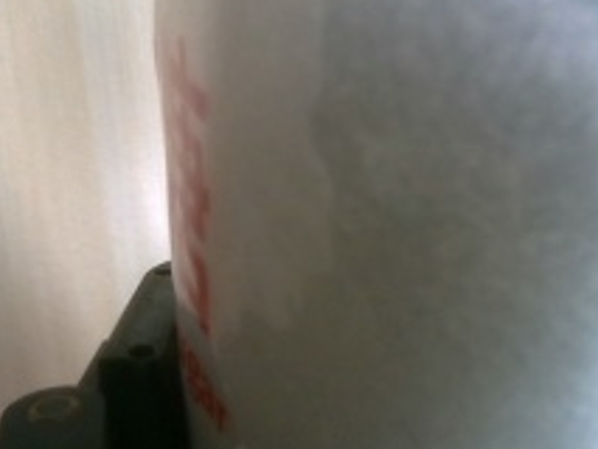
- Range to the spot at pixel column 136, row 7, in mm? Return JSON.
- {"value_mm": 227}
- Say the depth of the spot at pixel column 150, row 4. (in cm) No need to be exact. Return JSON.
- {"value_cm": 23}
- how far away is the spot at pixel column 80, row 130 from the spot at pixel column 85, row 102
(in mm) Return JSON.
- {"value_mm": 11}
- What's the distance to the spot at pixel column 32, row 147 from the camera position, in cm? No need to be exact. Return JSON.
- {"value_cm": 17}
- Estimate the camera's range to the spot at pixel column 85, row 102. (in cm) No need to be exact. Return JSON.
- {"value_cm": 20}
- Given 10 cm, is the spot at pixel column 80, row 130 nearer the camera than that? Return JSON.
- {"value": false}
